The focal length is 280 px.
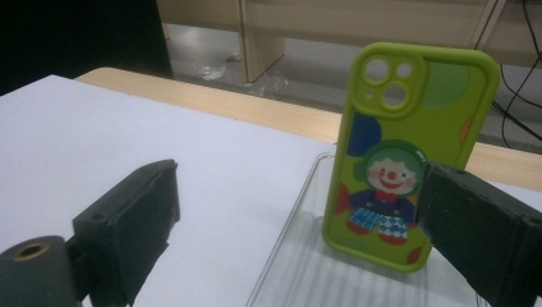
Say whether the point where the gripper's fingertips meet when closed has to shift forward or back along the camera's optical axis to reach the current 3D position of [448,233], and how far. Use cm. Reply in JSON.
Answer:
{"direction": "back", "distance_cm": 3.3}

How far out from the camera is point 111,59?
1316 millimetres

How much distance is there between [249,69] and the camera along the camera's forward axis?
1.825 metres

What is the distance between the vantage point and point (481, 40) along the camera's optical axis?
1214 mm

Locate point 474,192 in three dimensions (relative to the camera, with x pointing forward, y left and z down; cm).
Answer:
(7.1, -5.2, 1.0)

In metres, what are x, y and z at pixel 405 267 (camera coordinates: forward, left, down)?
(0.200, -0.098, 0.082)

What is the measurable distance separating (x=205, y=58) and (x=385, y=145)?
2.228 m

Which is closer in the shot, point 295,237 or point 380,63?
point 380,63

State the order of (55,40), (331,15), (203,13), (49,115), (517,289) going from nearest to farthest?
(517,289) < (49,115) < (55,40) < (331,15) < (203,13)

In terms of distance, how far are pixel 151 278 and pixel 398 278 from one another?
189 millimetres

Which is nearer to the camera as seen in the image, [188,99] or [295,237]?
[295,237]

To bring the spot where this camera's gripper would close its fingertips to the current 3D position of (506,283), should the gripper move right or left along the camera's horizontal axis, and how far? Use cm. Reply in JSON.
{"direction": "right", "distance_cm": 4.5}

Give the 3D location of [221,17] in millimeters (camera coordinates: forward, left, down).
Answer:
(1671, 294, -833)

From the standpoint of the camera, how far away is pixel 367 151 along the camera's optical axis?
18.1 cm

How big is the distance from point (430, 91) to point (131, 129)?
13.66 inches

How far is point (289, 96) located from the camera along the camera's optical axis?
66.97 inches

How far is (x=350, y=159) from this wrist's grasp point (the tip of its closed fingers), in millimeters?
88

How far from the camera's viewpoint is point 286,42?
7.171ft

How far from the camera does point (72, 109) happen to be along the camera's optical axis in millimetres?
413

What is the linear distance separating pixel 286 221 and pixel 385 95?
0.459 ft

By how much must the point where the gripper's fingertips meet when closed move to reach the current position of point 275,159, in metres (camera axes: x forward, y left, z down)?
(0.202, 0.003, -0.003)

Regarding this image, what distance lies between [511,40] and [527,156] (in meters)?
1.200

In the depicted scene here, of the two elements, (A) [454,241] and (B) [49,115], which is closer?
(A) [454,241]

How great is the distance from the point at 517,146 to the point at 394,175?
61.04 inches

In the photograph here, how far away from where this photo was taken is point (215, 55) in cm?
222.3

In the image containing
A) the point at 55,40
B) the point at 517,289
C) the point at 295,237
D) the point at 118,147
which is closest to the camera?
the point at 517,289

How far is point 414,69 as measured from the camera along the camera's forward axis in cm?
15.4
